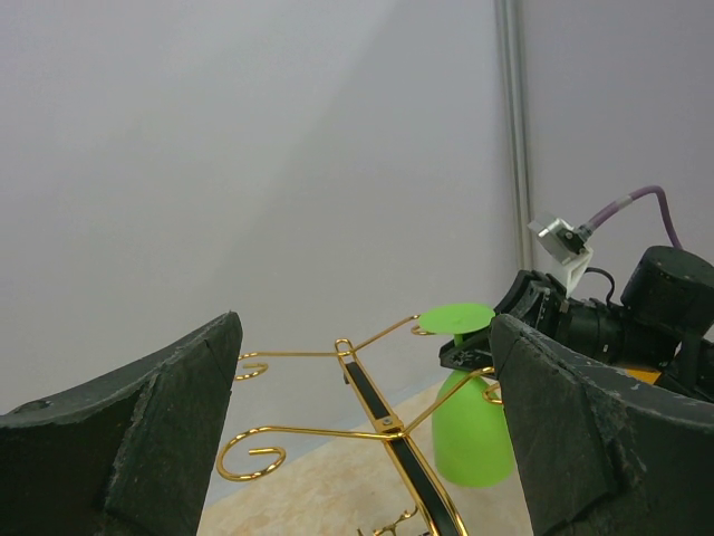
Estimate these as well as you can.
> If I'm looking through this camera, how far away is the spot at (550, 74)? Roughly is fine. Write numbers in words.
eighty centimetres
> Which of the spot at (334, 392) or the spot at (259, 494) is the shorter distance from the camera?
the spot at (259, 494)
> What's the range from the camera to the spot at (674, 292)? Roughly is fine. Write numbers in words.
thirty-five centimetres
